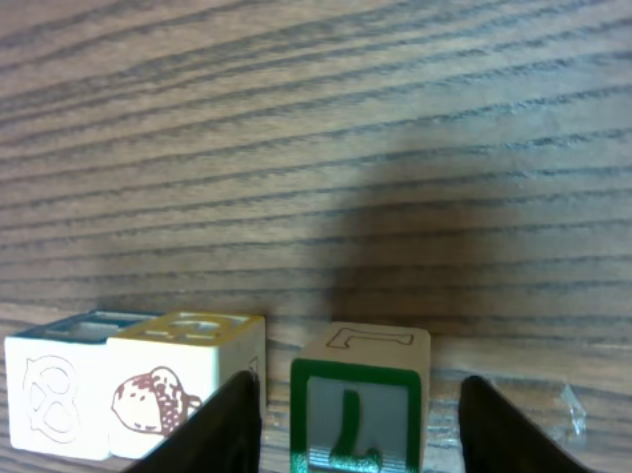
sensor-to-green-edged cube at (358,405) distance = 4 inches
